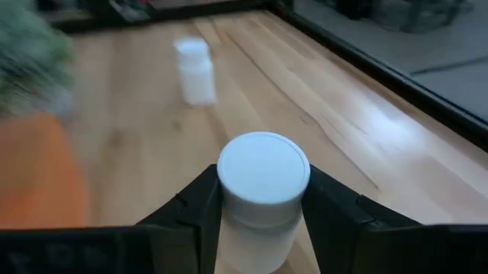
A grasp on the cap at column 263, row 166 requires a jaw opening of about 0.033 m.
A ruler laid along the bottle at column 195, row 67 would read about 0.079 m.
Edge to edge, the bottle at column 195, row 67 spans 0.038 m.
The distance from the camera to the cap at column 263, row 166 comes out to 0.094 m.
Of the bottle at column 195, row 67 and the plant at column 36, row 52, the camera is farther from the bottle.
